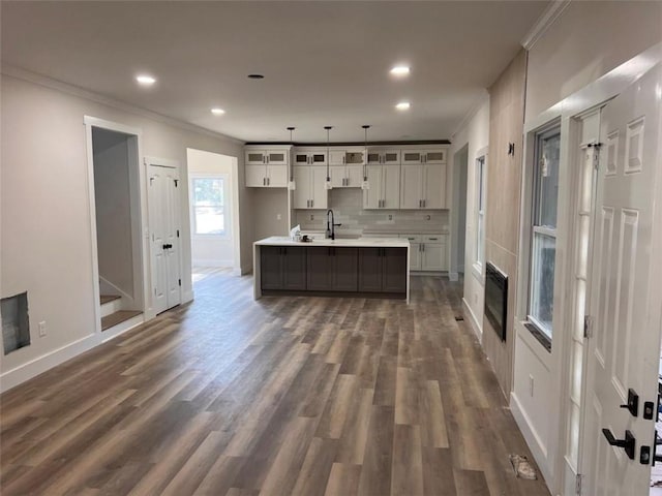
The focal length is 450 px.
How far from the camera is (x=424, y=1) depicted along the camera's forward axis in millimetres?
2475

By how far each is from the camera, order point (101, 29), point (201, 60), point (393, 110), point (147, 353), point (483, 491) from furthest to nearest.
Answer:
point (393, 110), point (147, 353), point (201, 60), point (101, 29), point (483, 491)

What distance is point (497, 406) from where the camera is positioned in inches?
134

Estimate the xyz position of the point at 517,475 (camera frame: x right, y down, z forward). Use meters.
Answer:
(1.07, 1.30, 2.54)

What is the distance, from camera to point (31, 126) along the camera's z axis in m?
3.99

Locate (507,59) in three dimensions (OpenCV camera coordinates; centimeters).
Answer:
(139, -149, 352)

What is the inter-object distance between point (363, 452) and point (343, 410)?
58 centimetres

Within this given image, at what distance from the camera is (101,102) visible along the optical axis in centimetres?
487

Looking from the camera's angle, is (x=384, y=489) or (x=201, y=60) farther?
(x=201, y=60)

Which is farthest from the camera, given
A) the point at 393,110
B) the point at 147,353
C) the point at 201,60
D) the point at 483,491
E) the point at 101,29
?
the point at 393,110

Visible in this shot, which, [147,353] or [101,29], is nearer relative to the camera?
[101,29]

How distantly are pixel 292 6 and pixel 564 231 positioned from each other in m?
1.93

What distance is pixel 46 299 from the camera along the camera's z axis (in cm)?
418

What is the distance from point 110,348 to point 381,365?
114 inches

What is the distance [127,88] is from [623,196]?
4520 millimetres

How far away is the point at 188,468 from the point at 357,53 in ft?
10.00

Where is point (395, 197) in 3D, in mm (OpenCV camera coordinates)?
(1333, -1034, 9195)

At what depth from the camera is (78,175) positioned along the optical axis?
15.0ft

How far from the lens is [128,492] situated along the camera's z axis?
7.88 ft

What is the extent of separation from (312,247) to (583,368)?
17.7 ft

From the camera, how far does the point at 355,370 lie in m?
4.16

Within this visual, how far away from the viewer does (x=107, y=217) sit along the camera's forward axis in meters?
5.76

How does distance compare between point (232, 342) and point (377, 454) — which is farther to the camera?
point (232, 342)
